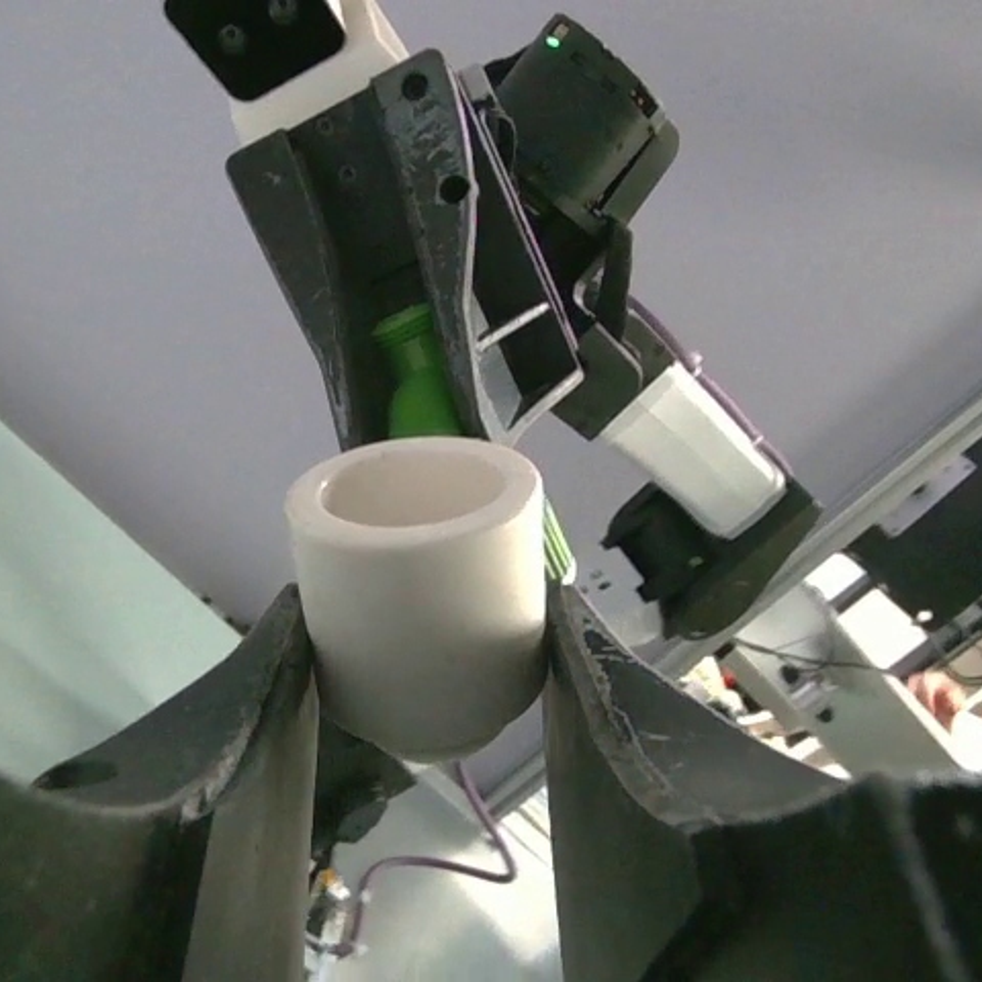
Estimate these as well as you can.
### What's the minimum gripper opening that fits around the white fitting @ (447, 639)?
0.031 m

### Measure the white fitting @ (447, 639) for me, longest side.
0.044 m

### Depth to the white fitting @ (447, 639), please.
0.106 m

